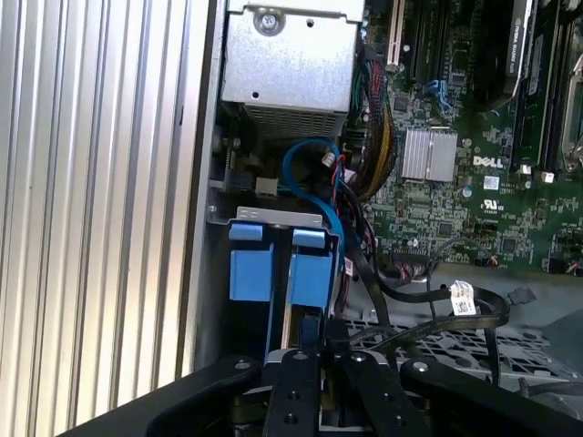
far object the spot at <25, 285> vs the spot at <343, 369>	The spot at <25, 285>
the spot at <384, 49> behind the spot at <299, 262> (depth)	122mm
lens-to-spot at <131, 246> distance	347mm
